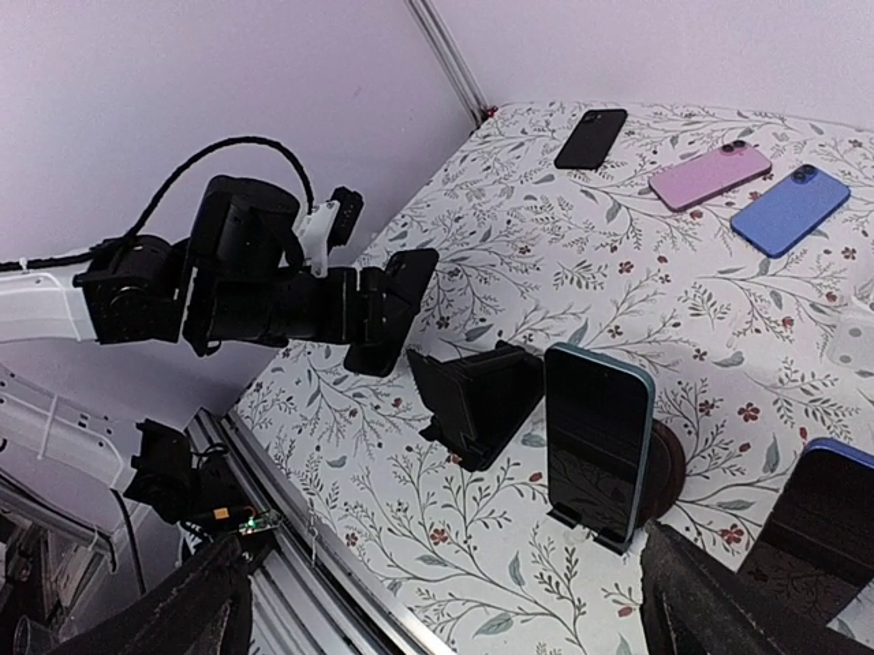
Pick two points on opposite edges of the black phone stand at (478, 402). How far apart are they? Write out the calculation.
Physical span ≈ 9.9 cm
Endpoints: (474, 355), (485, 469)
Span in pixels = √((485 - 474)² + (469 - 355)²) = 115 px
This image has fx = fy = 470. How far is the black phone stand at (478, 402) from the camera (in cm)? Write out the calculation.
Depth = focal length · physical span / span in pixels = 470 · 9.9 / 115 = 40.5 cm
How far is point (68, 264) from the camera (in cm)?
26.8
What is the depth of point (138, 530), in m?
0.557
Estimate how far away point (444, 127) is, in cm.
82.4
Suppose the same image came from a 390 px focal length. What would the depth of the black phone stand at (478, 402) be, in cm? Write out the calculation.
Depth = focal length · physical span / span in pixels = 390 · 9.9 / 115 = 33.6 cm
